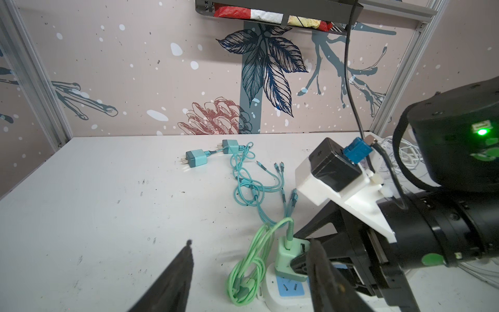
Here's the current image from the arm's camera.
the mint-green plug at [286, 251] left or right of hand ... right
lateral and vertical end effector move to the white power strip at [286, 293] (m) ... 0.050 to the right, then 0.166 down
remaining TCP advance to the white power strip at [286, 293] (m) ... 0.064
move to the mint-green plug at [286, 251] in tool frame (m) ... 0.046 to the right, then 0.101 down, then 0.073 forward
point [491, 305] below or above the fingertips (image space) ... below
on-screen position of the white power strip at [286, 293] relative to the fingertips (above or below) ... below
